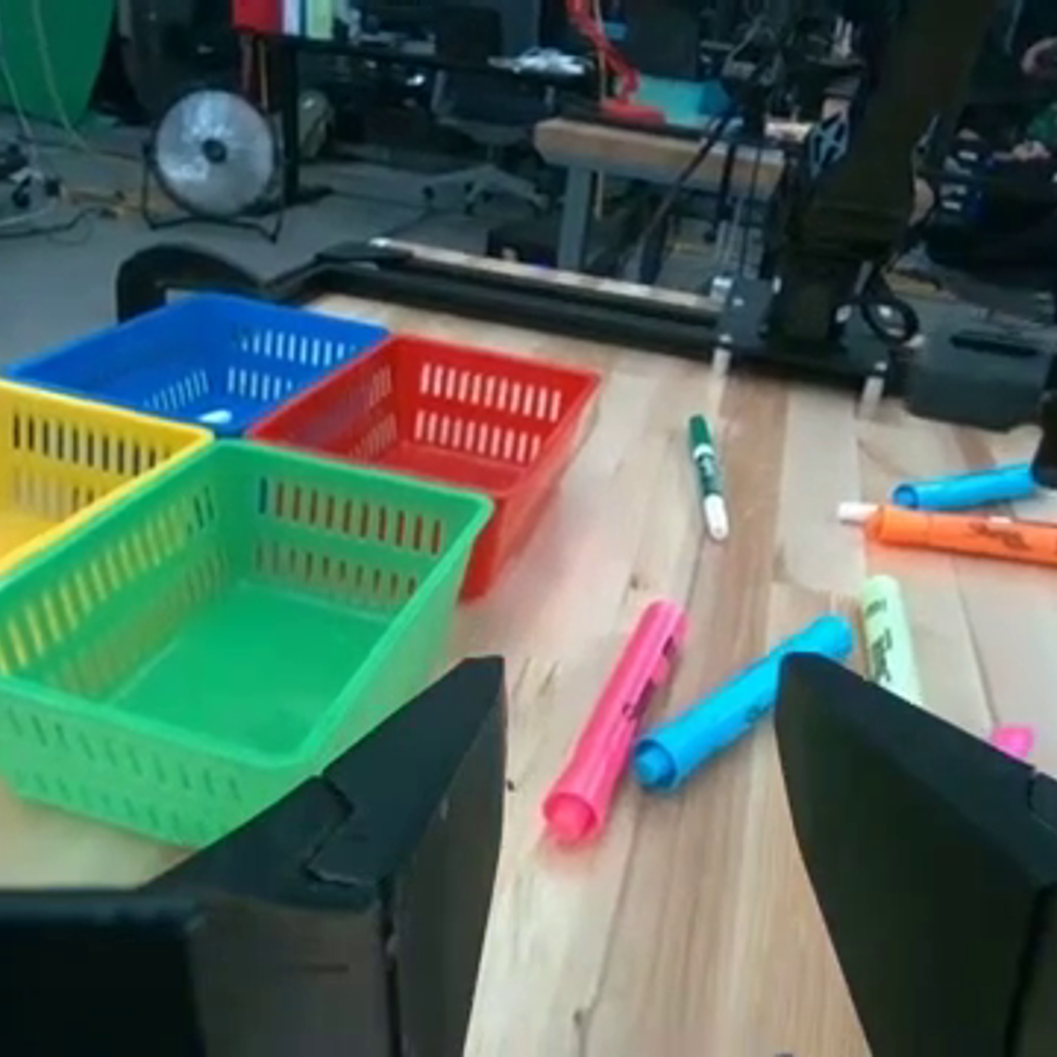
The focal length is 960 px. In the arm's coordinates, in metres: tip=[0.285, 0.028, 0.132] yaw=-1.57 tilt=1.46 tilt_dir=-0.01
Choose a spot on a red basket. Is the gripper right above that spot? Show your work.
Red basket: pixel (444, 412)
Going straight down, the gripper lands: below the picture
Error right in the picture ≈ -0.065 m
Error up in the picture ≈ 0.385 m
Picture right, in the arm's axes = (cos(yaw), sin(yaw)) = (cos(-1.57), sin(-1.57)) = (0.001, -1.000)
Picture up, in the arm's axes = (-sin(yaw), cos(yaw)) = (1.000, 0.001)
Move = error right * picture right + error up * picture up = -0.065 * (0.001, -1.000) + 0.385 * (1.000, 0.001) = (0.385, 0.065) m
Goal = tip + move = (0.285, 0.028) + (0.385, 0.065) = (0.670, 0.093) m
Distance to move = sqrt(0.385^2 + 0.065^2) = 0.390 m
Lined up (within 0.02 m)? 0.390 >= 0.02, so no
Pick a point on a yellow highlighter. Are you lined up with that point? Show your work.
Yellow highlighter: pixel (882, 600)
Going straight down, the gripper lands: below the picture
Error right in the picture ≈ 0.131 m
Error up in the picture ≈ 0.250 m
Picture right, in the arm's axes = (cos(yaw), sin(yaw)) = (cos(-1.57), sin(-1.57)) = (0.001, -1.000)
Picture up, in the arm's axes = (-sin(yaw), cos(yaw)) = (1.000, 0.001)
Move = error right * picture right + error up * picture up = 0.131 * (0.001, -1.000) + 0.250 * (1.000, 0.001) = (0.250, -0.131) m
Goal = tip + move = (0.285, 0.028) + (0.250, -0.131) = (0.535, -0.103) m
Distance to move = sqrt(0.250^2 + (-0.131)^2) = 0.282 m
Lined up (within 0.02 m)? 0.282 >= 0.02, so no
